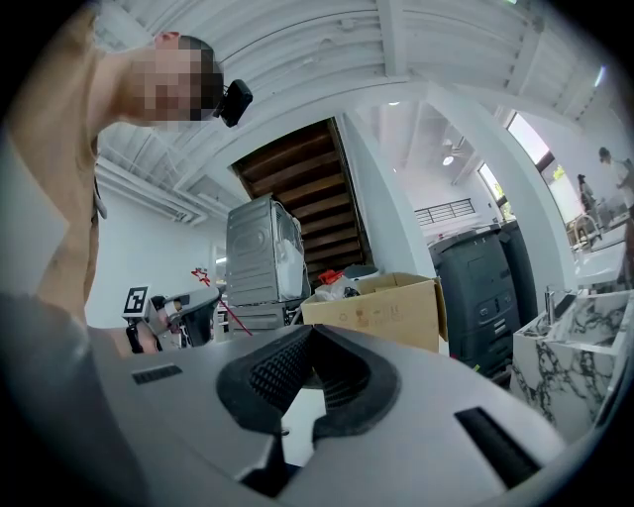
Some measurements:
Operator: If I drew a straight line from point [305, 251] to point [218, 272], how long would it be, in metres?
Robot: 1.81 m.
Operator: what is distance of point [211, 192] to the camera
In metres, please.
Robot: 1.88 m.
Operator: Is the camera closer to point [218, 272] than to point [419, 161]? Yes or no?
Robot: Yes.
